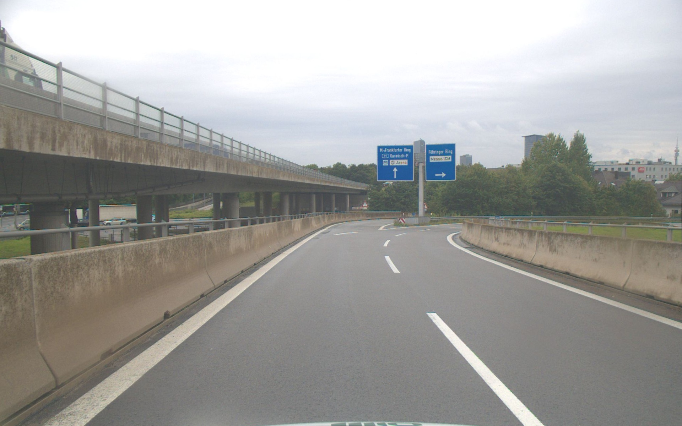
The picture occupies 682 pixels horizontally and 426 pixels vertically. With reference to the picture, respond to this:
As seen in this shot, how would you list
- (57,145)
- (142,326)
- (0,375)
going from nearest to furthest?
(0,375) → (142,326) → (57,145)

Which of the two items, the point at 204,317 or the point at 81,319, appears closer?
the point at 81,319

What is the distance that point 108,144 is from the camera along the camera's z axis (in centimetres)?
1378

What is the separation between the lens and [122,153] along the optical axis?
14.5 m

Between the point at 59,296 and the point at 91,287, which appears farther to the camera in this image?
the point at 91,287

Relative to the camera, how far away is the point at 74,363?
16.0ft

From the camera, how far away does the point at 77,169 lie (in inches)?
768

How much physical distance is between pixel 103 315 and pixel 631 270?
10209 millimetres

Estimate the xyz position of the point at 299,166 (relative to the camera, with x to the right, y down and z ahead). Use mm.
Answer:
(-5133, -4498, 62398)

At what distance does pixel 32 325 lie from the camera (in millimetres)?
4475

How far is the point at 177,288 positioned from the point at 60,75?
6114mm

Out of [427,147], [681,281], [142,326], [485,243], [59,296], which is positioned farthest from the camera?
[427,147]

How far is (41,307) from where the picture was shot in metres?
4.67

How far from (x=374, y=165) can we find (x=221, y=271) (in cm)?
6178

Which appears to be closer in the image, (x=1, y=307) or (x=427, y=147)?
(x=1, y=307)

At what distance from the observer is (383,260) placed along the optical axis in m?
18.6

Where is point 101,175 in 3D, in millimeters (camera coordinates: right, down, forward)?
(-9162, -1223, 21419)

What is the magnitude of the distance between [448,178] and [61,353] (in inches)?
2633

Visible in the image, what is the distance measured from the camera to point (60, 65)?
464 inches

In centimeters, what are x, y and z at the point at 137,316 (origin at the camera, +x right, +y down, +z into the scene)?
(-239, 117, 659)

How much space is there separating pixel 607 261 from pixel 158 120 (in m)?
13.5

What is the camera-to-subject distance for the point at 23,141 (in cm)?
1002

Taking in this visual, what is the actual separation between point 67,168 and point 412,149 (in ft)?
182
